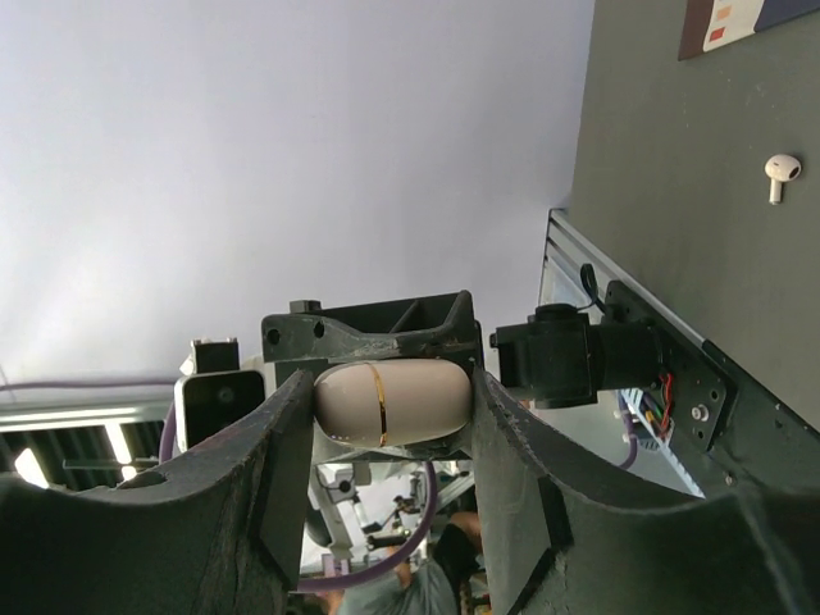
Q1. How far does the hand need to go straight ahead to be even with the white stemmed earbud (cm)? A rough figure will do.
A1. Approximately 19 centimeters.

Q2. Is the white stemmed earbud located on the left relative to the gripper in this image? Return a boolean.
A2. False

